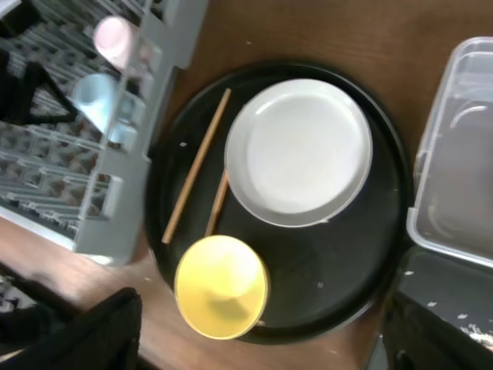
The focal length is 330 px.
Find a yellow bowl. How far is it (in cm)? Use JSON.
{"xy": [222, 279], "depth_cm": 44.1}
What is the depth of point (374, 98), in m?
0.393
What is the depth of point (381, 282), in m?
0.367
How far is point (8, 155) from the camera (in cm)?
61.3
